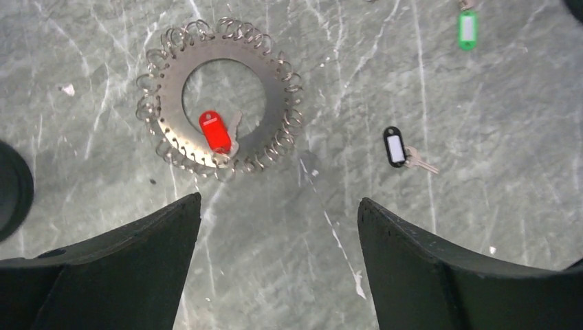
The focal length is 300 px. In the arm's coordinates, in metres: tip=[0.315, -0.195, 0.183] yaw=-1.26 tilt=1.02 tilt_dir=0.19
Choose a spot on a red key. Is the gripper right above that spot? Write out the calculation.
Red key: pixel (215, 132)
Spot straight below the gripper: (253, 202)
Offset right in the image ≈ -0.041 m
Offset up in the image ≈ 0.070 m
Image right, in the arm's axes = (cos(yaw), sin(yaw)) = (cos(-1.26), sin(-1.26)) = (0.306, -0.952)
Image up, in the arm's axes = (-sin(yaw), cos(yaw)) = (0.952, 0.306)
Move = offset right · image right + offset up · image up = -0.041 · (0.306, -0.952) + 0.070 · (0.952, 0.306) = (0.054, 0.060) m
New position = tip + move = (0.315, -0.195) + (0.054, 0.060) = (0.369, -0.135) m
Distance to move = √(0.054² + 0.060²) = 0.081 m
Lined up (within 0.02 m)? 0.081 ≥ 0.02, so no
